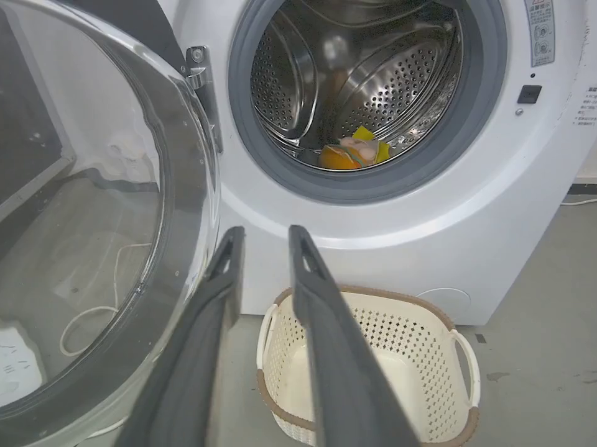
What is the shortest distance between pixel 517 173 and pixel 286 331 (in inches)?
18.00

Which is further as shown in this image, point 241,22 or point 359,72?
point 359,72

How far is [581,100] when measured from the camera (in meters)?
0.37

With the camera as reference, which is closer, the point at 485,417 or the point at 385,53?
the point at 485,417

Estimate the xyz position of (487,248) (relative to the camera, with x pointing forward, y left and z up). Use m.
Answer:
(0.515, -0.304, -0.041)

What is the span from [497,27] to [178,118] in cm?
36.1

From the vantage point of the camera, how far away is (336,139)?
0.78 metres

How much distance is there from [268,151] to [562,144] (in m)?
0.38

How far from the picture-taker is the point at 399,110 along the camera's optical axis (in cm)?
70.3

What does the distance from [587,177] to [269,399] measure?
120.7cm

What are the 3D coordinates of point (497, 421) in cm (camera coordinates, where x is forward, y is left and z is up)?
(53.7, -33.8, -33.9)

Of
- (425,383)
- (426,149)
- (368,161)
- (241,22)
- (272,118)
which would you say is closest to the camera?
(241,22)

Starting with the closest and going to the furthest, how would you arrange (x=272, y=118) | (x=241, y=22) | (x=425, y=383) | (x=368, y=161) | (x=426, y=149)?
(x=241, y=22) < (x=426, y=149) < (x=425, y=383) < (x=368, y=161) < (x=272, y=118)

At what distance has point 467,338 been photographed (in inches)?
26.02

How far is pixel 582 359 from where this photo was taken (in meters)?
0.62

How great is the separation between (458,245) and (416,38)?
43.4 cm

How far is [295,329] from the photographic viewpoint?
61.3 centimetres

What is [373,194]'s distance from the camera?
1.580 feet

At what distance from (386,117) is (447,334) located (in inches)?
18.79

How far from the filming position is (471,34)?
0.35 meters

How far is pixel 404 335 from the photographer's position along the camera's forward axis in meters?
0.59

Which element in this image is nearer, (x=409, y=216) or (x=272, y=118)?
(x=409, y=216)

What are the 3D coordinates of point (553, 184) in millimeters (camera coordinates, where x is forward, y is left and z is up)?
(438, -351, 55)
